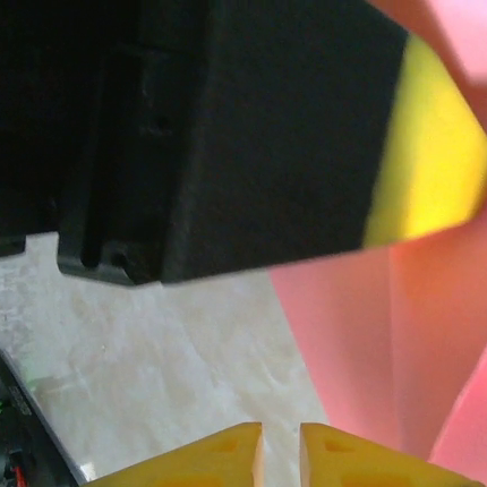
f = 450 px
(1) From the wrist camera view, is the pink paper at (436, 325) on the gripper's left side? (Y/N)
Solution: N
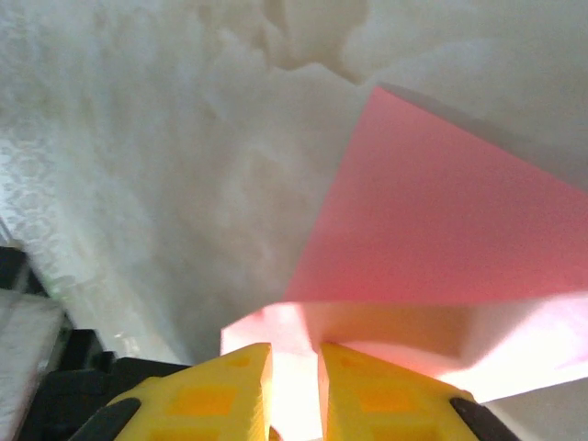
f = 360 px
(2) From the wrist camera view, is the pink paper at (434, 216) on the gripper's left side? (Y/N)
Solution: N
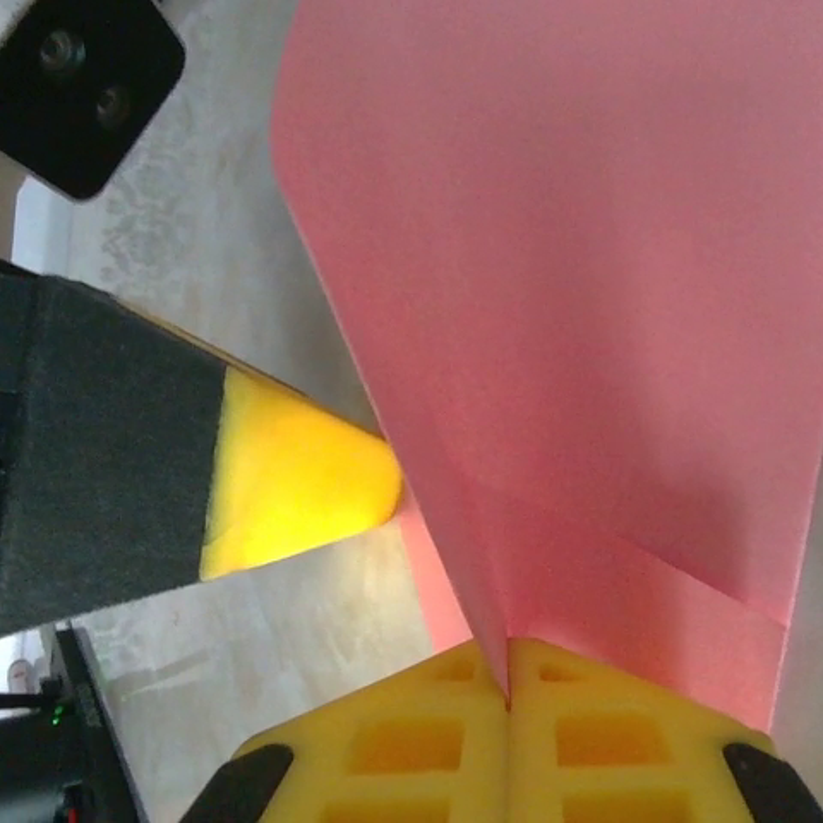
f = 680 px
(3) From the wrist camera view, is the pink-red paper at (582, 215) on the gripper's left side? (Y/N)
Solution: N
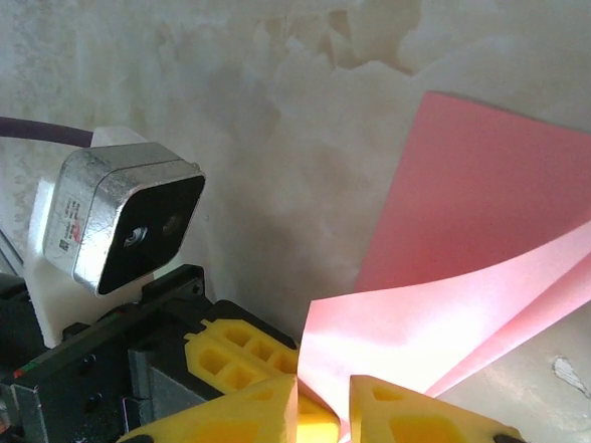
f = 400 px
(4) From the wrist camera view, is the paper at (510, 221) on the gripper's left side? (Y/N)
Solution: N
